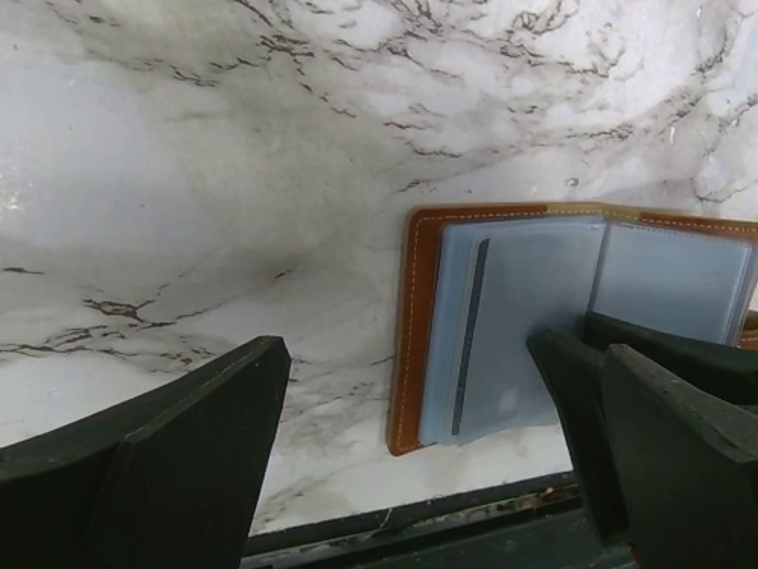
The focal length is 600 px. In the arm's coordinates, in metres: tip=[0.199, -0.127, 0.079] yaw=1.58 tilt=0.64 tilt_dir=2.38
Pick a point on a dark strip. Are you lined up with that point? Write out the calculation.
Dark strip: pixel (469, 340)
Going straight down, the gripper lands at: (352, 264)
Error right in the image ~ 0.041 m
Error up in the image ~ -0.035 m
Image right, in the arm's axes = (cos(yaw), sin(yaw)) = (cos(1.58), sin(1.58)) = (-0.009, 1.000)
Image up, in the arm's axes = (-sin(yaw), cos(yaw)) = (-1.000, -0.009)
Move = error right * image right + error up * image up = 0.041 * (-0.009, 1.000) + (-0.035) * (-1.000, -0.009) = (0.035, 0.041) m
New position = tip + move = (0.199, -0.127) + (0.035, 0.041) = (0.234, -0.086) m
Length of the move = sqrt(0.035**2 + 0.041**2) = 0.054 m
Lined up (within 0.02 m)? 0.054 >= 0.02, so no
